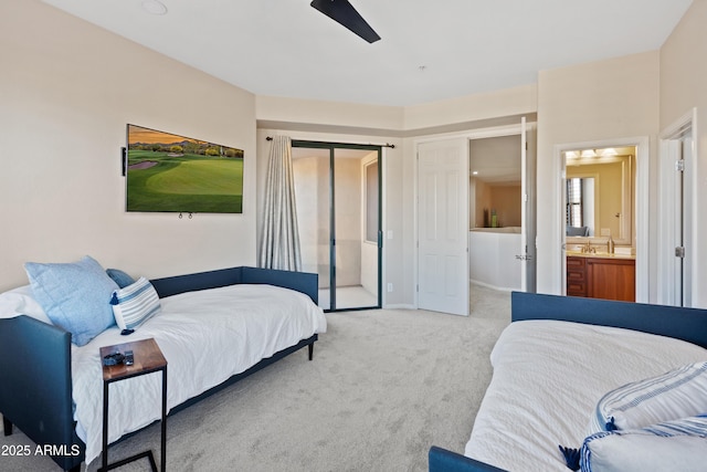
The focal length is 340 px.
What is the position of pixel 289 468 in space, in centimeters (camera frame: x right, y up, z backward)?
(-32, -117, -170)

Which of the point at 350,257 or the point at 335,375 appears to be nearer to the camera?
the point at 335,375

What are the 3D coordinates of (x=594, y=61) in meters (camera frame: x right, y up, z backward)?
(2.27, 1.64, -3.19)

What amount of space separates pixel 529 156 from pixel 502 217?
398 cm

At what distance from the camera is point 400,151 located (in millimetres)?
4789

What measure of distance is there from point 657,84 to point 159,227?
459cm

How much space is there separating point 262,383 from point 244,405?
313mm

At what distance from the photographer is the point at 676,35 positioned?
2590 mm

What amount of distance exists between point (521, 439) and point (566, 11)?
284cm

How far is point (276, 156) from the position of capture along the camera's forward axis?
422 centimetres

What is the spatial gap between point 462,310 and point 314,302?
2.23m

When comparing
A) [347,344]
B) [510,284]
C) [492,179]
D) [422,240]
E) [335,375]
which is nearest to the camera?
[335,375]

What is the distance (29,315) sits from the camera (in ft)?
5.79

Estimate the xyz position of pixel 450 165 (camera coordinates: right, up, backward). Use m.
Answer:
(1.29, 0.94, -4.50)

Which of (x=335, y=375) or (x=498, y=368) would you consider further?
(x=335, y=375)

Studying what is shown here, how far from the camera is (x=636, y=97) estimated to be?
3.04 metres

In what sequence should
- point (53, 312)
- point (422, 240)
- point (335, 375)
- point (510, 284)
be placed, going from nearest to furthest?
point (53, 312) < point (335, 375) < point (422, 240) < point (510, 284)

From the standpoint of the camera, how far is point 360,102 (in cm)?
429

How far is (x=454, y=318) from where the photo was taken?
4.29m

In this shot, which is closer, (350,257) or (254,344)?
(254,344)

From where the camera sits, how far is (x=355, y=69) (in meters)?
3.38

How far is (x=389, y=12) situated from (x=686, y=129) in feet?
7.94

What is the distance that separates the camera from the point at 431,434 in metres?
1.96
